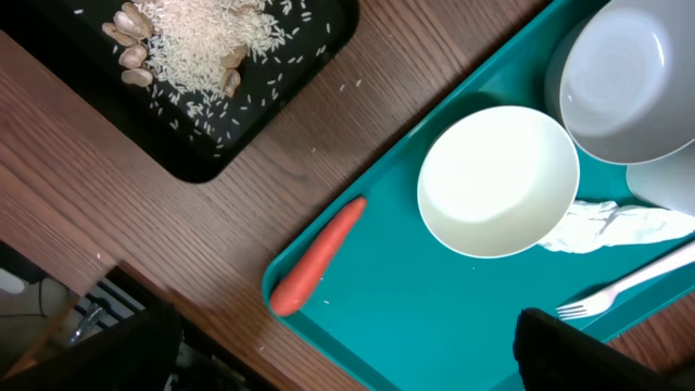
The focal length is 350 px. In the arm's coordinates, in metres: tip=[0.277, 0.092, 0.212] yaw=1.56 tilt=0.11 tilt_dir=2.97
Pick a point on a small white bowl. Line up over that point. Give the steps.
Small white bowl: pixel (497, 180)
Spot straight below the gripper: (344, 148)
Gap right in the picture ≈ 0.131 m
Gap up in the picture ≈ -0.025 m
Picture right, in the arm's axes = (cos(yaw), sin(yaw)) = (cos(1.56), sin(1.56)) = (0.011, 1.000)
Picture up, in the arm's axes = (-sin(yaw), cos(yaw)) = (-1.000, 0.011)
Move = gap right × picture right + gap up × picture up = 0.131 × (0.011, 1.000) + (-0.025) × (-1.000, 0.011) = (0.026, 0.131) m
New position = tip + move = (0.277, 0.092) + (0.026, 0.131) = (0.303, 0.223) m
Distance to move = √(0.026² + 0.131²) = 0.134 m
Lined up before the move (within 0.02 m)? 0.134 ≥ 0.02, so no
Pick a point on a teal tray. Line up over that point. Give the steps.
Teal tray: pixel (411, 324)
Spot straight below the gripper: (344, 148)
Gap right in the picture ≈ 0.070 m
Gap up in the picture ≈ -0.182 m
Picture right, in the arm's axes = (cos(yaw), sin(yaw)) = (cos(1.56), sin(1.56)) = (0.011, 1.000)
Picture up, in the arm's axes = (-sin(yaw), cos(yaw)) = (-1.000, 0.011)
Move = gap right × picture right + gap up × picture up = 0.070 × (0.011, 1.000) + (-0.182) × (-1.000, 0.011) = (0.183, 0.068) m
New position = tip + move = (0.277, 0.092) + (0.183, 0.068) = (0.460, 0.160) m
Distance to move = √(0.183² + 0.068²) = 0.195 m
Lined up before the move (within 0.02 m)? 0.195 ≥ 0.02, so no
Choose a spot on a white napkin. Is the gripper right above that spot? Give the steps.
White napkin: pixel (597, 226)
Spot straight below the gripper: (344, 148)
Gap right in the picture ≈ 0.225 m
Gap up in the picture ≈ -0.063 m
Picture right, in the arm's axes = (cos(yaw), sin(yaw)) = (cos(1.56), sin(1.56)) = (0.011, 1.000)
Picture up, in the arm's axes = (-sin(yaw), cos(yaw)) = (-1.000, 0.011)
Move = gap right × picture right + gap up × picture up = 0.225 × (0.011, 1.000) + (-0.063) × (-1.000, 0.011) = (0.065, 0.224) m
New position = tip + move = (0.277, 0.092) + (0.065, 0.224) = (0.342, 0.316) m
Distance to move = √(0.065² + 0.224²) = 0.233 m
Lined up (within 0.02 m)? 0.233 ≥ 0.02, so no
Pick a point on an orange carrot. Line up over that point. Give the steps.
Orange carrot: pixel (293, 292)
Spot straight below the gripper: (344, 148)
Gap right in the picture ≈ -0.045 m
Gap up in the picture ≈ -0.124 m
Picture right, in the arm's axes = (cos(yaw), sin(yaw)) = (cos(1.56), sin(1.56)) = (0.011, 1.000)
Picture up, in the arm's axes = (-sin(yaw), cos(yaw)) = (-1.000, 0.011)
Move = gap right × picture right + gap up × picture up = -0.045 × (0.011, 1.000) + (-0.124) × (-1.000, 0.011) = (0.124, -0.046) m
New position = tip + move = (0.277, 0.092) + (0.124, -0.046) = (0.401, 0.046) m
Distance to move = √(0.124² + (-0.046)²) = 0.132 m
Lined up before the move (within 0.02 m)? 0.132 ≥ 0.02, so no
